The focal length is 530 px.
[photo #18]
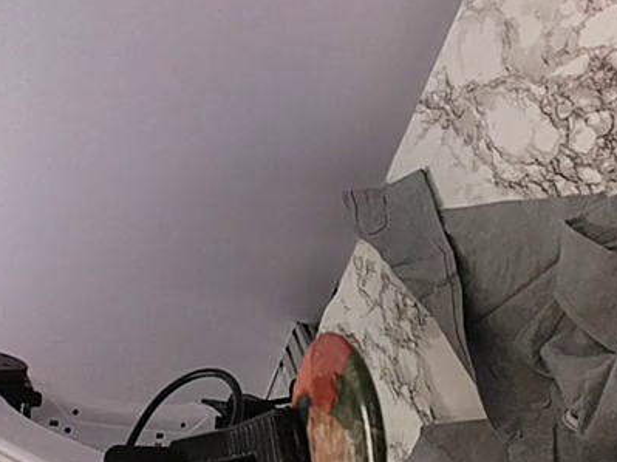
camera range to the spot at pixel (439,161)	0.540 m
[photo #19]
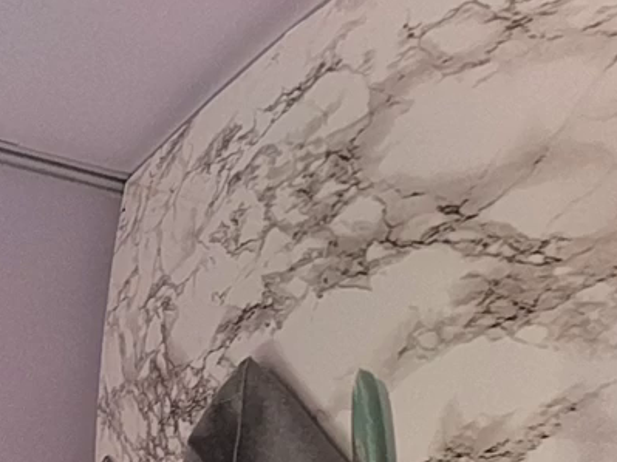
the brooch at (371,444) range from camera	0.088 m
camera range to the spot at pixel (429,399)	0.219 m
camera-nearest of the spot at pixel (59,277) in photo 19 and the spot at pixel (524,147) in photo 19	The spot at pixel (524,147) in photo 19
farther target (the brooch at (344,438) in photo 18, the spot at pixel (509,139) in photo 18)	The spot at pixel (509,139) in photo 18
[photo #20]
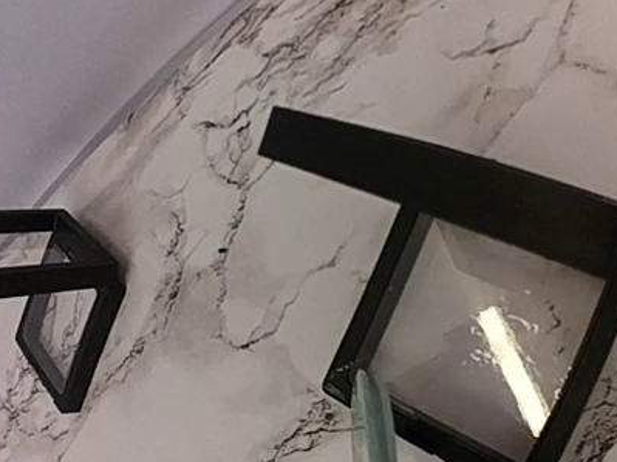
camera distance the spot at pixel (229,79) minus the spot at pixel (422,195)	0.144 m
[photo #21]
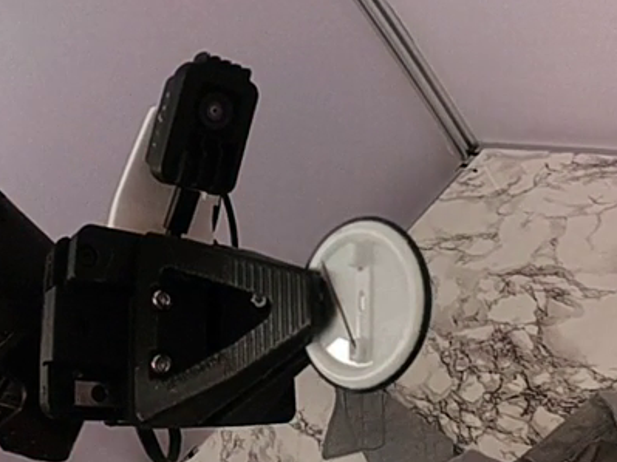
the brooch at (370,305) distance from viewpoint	0.125 m
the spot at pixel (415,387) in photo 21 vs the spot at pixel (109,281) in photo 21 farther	The spot at pixel (415,387) in photo 21
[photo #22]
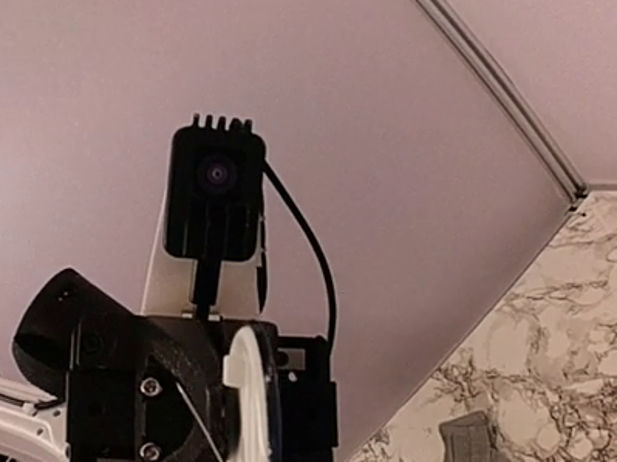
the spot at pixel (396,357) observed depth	0.757 m
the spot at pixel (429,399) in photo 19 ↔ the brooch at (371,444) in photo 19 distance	0.142 m
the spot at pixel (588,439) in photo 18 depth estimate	0.172 m
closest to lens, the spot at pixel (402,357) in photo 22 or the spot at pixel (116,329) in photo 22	The spot at pixel (116,329) in photo 22
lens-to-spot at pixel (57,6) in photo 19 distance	0.447 m
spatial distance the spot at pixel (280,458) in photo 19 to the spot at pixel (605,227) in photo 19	0.198 m
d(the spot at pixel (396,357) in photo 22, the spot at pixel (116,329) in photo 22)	0.627 m
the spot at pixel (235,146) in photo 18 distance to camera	0.670 m
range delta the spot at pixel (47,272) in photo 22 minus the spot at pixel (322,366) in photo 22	0.451 m
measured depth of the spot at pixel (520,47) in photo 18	0.457 m
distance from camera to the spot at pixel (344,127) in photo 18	0.694 m
